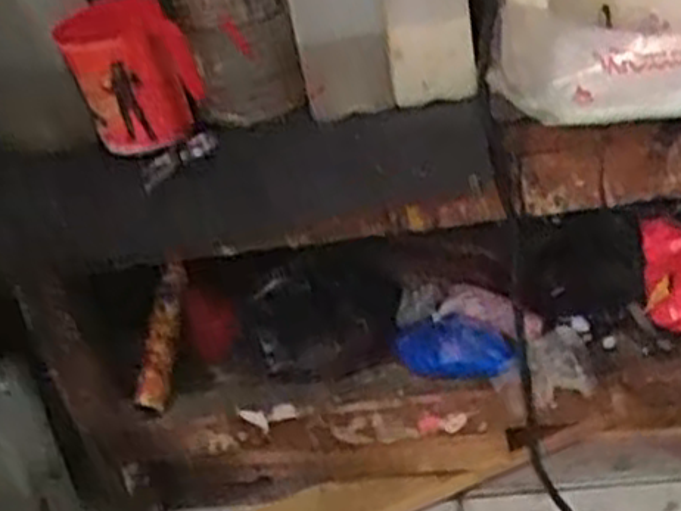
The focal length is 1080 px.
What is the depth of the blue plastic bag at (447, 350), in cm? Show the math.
Opposite edges: (393, 350), (516, 351)
Physical span: about 9.6 cm
Span in pixels = sqrt((516 - 393)^2 + (351 - 350)^2) = 123 px
Distance = focal length * physical span / span in pixels = 1080 * 9.6 / 123 = 84.3 cm
